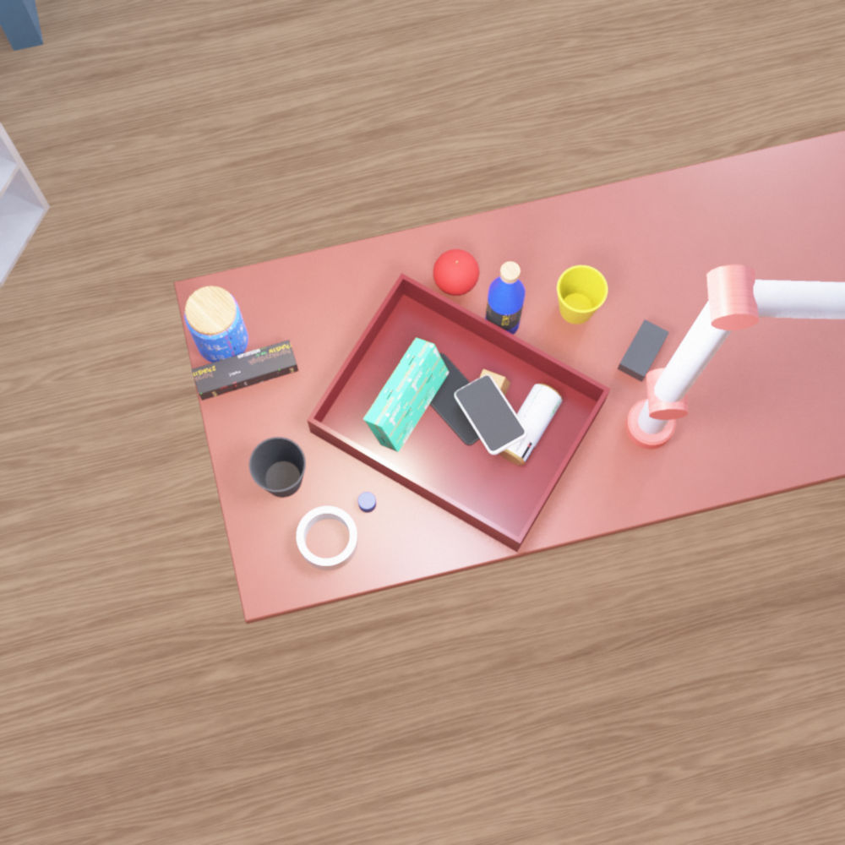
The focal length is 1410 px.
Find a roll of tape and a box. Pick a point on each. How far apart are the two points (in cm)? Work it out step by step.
Roll of tape: pixel (324, 515), depth ~ 230.9 cm
Box: pixel (406, 395), depth ~ 229.0 cm
Gap in the image plane ~ 23.9 cm
Depth gap = 230.9 - 229.0 = 1.9 cm
Total distance = sqrt(gap in the image plane**2 + depth gap**2) = sqrt(23.9**2 + 1.9**2) = 24.0 cm
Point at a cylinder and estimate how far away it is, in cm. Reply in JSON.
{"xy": [367, 502], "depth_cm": 231.3}
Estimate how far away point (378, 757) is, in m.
3.12
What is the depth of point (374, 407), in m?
2.28
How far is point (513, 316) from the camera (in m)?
2.33
